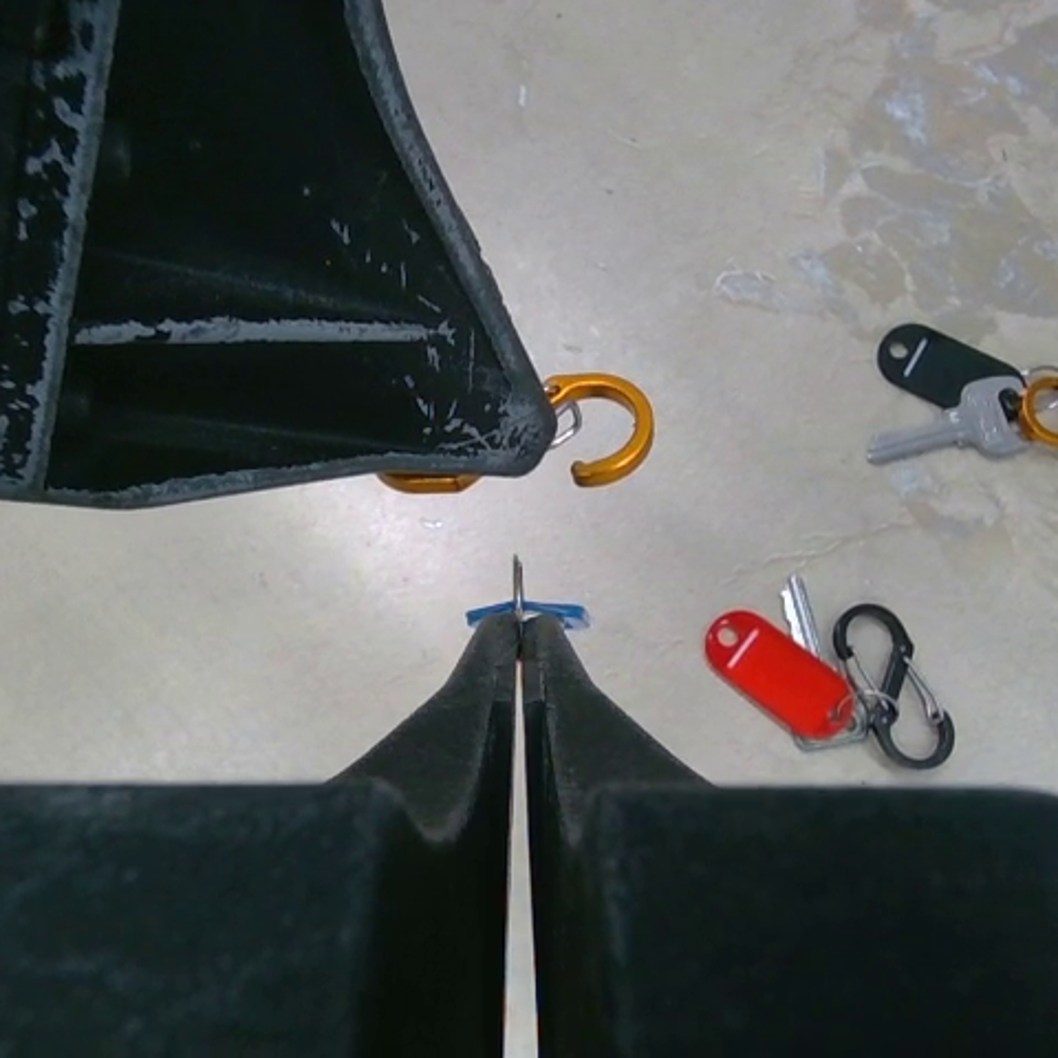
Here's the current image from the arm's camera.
Suppose the red-tagged key at (754, 655) gets nudged to the left in the picture; would it end up more centred? -> yes
A lid slides in horizontally and hides the red-tagged key at (754, 655) only after hiding the black-tagged key at (931, 364). From which side of the image does it enter: right or left? -> right
Which edge of the photo, right or left, is the black-tagged key at (931, 364) farther from? -> left
